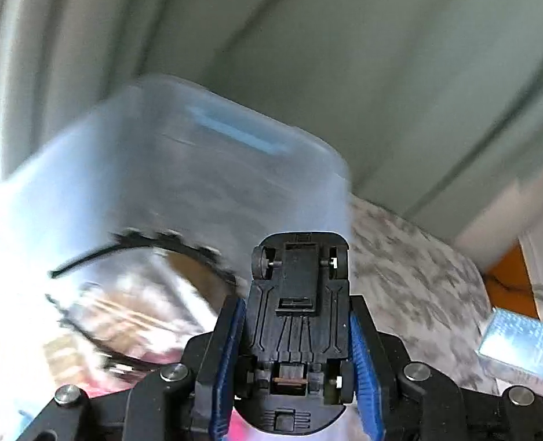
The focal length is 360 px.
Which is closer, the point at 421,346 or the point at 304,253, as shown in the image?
the point at 304,253

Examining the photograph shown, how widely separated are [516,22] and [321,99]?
301mm

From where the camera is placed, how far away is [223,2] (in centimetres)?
38.8

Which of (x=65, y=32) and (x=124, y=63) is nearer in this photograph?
(x=65, y=32)

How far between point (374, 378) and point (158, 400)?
4.9 cm

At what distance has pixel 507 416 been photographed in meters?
0.056

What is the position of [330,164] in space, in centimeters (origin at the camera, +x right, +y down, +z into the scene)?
(5.4, -5.1, 32.0)

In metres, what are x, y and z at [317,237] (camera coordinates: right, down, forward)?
(0.016, 0.006, 0.128)

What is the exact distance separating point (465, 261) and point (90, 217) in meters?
0.645

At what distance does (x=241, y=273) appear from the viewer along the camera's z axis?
15.82 inches

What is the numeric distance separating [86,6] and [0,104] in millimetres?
94

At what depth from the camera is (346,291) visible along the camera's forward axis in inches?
4.38

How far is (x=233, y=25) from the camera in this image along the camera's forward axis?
0.424 meters

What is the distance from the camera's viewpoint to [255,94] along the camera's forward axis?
1.649ft

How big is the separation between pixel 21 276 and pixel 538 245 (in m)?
0.703

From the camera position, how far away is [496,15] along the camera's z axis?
0.338 m

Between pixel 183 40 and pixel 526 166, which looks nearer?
pixel 183 40

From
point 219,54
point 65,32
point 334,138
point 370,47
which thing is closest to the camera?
point 65,32

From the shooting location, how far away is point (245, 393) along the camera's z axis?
94 millimetres

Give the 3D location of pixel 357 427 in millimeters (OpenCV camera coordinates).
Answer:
(84, 212, 310)

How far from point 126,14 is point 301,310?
353mm

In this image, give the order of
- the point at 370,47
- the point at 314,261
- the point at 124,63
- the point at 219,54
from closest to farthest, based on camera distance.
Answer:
the point at 314,261 → the point at 124,63 → the point at 370,47 → the point at 219,54

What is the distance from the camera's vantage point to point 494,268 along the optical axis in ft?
1.943
